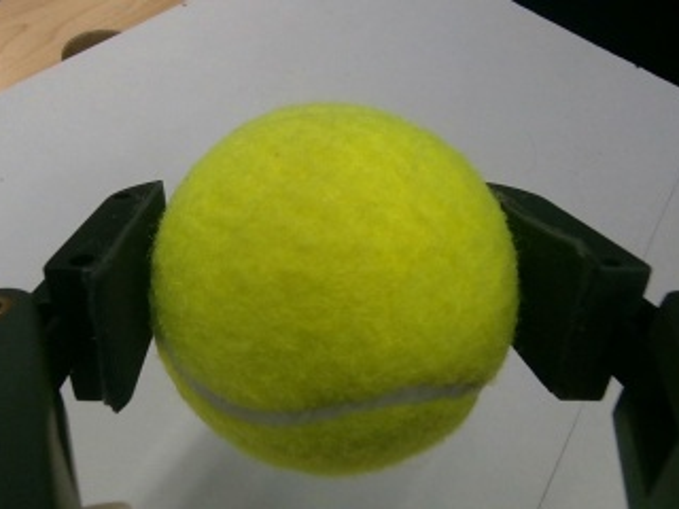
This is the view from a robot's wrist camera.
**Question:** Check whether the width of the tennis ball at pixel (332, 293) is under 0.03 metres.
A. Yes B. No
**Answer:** B

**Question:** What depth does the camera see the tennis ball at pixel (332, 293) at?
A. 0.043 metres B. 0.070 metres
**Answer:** B

